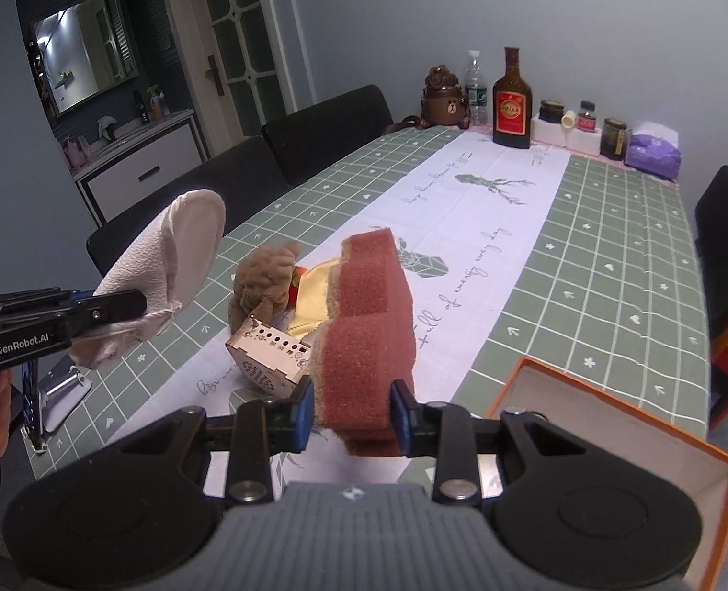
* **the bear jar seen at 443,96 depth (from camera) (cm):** 86.5
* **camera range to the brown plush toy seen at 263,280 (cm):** 36.2
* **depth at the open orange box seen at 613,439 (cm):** 20.3
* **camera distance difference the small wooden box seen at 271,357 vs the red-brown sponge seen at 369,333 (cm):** 17.2
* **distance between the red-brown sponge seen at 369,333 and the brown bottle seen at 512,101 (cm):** 80.0
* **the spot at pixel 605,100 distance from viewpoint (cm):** 66.3
